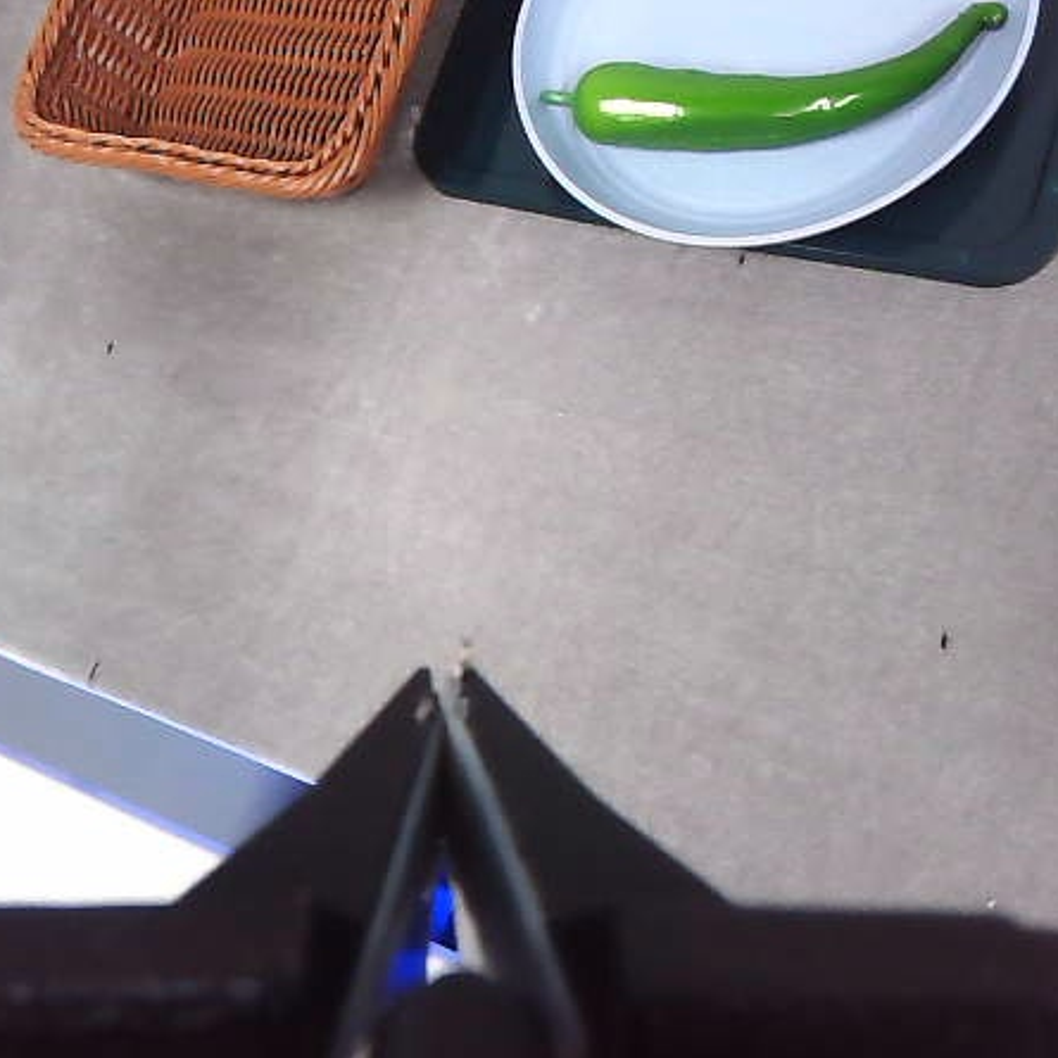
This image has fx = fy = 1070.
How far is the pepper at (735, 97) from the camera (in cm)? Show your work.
Real size ≈ 14.1 cm
Edge pixels: (578, 123), (956, 63)
Apparent size = √((956 - 578)² + (123 - 63)²) = 383 px
Distance from the camera = focal length × real size / apparent size = 1070 × 14.1 / 383 = 39.4 cm
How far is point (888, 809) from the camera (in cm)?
36.3
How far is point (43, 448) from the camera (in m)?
0.526
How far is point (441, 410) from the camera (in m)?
0.459
